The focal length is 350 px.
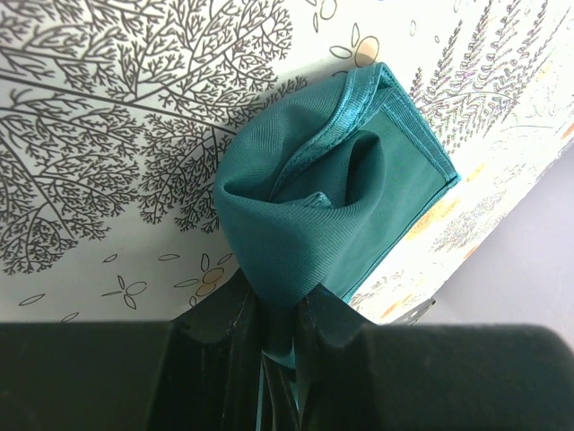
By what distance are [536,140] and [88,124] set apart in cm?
39.1

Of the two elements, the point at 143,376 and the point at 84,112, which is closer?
the point at 143,376

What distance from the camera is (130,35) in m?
0.07

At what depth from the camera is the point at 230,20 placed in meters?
0.07

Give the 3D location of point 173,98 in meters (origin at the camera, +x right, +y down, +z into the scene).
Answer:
(-0.024, -0.027, 0.079)

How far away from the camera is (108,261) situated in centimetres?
10.0

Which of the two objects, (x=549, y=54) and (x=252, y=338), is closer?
(x=252, y=338)

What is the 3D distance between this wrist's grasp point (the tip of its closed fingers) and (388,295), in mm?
276

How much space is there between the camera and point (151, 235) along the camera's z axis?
103mm

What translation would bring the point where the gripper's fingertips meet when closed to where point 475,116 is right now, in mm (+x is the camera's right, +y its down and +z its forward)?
(113, -76, 48)

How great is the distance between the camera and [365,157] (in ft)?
0.42

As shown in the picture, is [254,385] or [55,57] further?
[254,385]

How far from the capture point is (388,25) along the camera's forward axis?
10.6 cm

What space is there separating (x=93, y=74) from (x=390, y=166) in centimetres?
13.5

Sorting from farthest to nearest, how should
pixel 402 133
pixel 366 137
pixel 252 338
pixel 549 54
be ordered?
1. pixel 549 54
2. pixel 402 133
3. pixel 366 137
4. pixel 252 338

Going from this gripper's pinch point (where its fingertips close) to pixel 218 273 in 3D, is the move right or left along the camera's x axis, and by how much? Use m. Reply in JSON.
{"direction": "left", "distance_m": 0.023}

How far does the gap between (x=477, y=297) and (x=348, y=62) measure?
65.7 centimetres

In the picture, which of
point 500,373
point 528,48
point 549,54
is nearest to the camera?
point 500,373

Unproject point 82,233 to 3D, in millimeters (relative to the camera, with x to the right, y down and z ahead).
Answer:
(-50, 4, 88)

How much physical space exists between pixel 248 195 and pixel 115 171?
3.8 centimetres

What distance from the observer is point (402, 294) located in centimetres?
43.7

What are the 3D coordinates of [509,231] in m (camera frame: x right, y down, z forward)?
(0.386, 0.021, 0.585)

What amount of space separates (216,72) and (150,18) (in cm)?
1.9

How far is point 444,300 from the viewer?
68.1 centimetres

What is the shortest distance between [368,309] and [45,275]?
330mm

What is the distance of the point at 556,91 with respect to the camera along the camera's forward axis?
10.39 inches

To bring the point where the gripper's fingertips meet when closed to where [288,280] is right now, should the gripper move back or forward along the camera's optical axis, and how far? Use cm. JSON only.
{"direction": "back", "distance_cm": 5.1}
